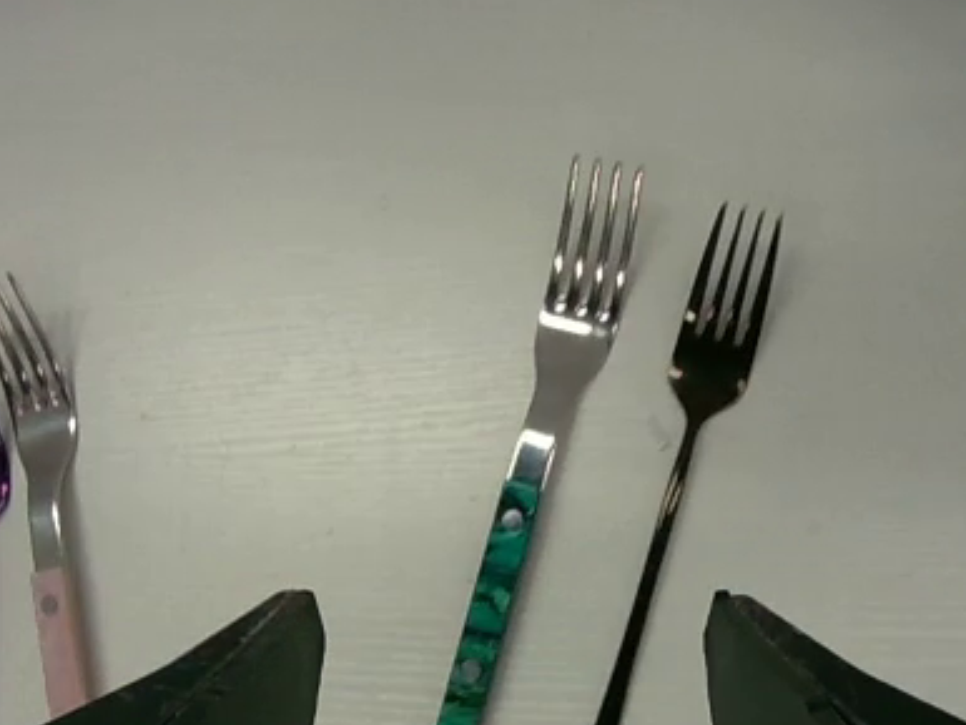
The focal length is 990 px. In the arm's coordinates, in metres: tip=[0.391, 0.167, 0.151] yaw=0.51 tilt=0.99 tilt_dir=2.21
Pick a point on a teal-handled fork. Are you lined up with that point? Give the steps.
Teal-handled fork: at (485, 645)
Where the gripper would land, going straight down: (615, 608)
Gap right in the image ≈ -0.038 m
Gap up in the image ≈ -0.011 m
Image right, in the arm's axes = (cos(yaw), sin(yaw)) = (cos(0.51), sin(0.51)) = (0.873, 0.488)
Image up, in the arm's axes = (-sin(yaw), cos(yaw)) = (-0.488, 0.873)
Move = gap right × image right + gap up × image up = -0.038 × (0.873, 0.488) + (-0.011) × (-0.488, 0.873) = (-0.028, -0.028) m
Target = tip + move = (0.391, 0.167) + (-0.028, -0.028) = (0.363, 0.139) m
Length of the move = √((-0.028)² + (-0.028)²) = 0.040 m
Lined up (within 0.02 m)? 0.040 ≥ 0.02, so no
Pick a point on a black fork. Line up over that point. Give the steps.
Black fork: at (651, 585)
Where the gripper would land, going straight down: (615, 608)
Gap right in the image ≈ 0.011 m
Gap up in the image ≈ 0.007 m
Image right, in the arm's axes = (cos(yaw), sin(yaw)) = (cos(0.51), sin(0.51)) = (0.873, 0.488)
Image up, in the arm's axes = (-sin(yaw), cos(yaw)) = (-0.488, 0.873)
Move = gap right × image right + gap up × image up = 0.011 × (0.873, 0.488) + 0.007 × (-0.488, 0.873) = (0.006, 0.011) m
Target = tip + move = (0.391, 0.167) + (0.006, 0.011) = (0.397, 0.178) m
Length of the move = √(0.006² + 0.011²) = 0.013 m
Lined up before moving (within 0.02 m)? 0.013 < 0.02, so yes
